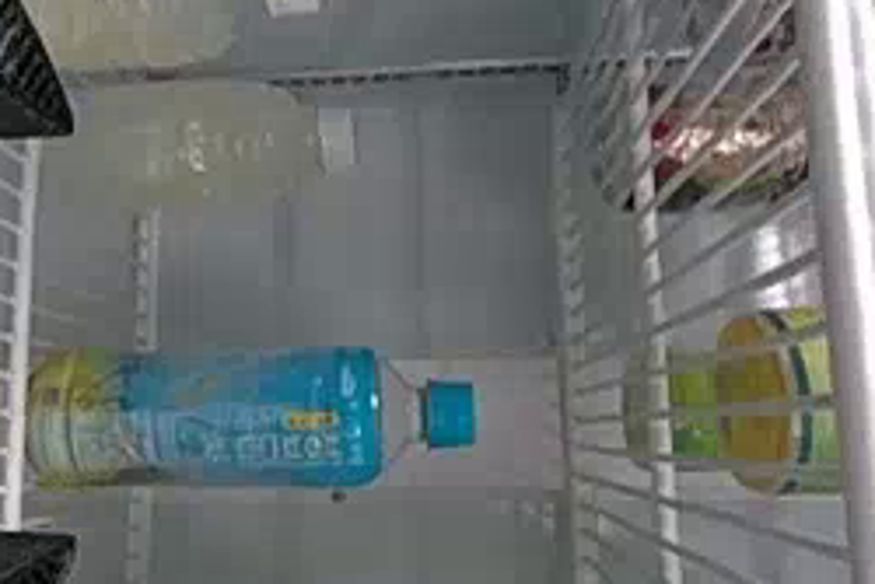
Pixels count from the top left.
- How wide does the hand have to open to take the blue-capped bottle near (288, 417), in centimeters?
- about 5.8 cm
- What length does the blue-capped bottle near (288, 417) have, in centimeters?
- about 19.9 cm
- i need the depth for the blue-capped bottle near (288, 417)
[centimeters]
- about 32.5 cm
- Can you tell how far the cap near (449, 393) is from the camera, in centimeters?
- about 34.3 cm
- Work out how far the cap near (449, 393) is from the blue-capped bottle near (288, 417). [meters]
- about 0.074 m
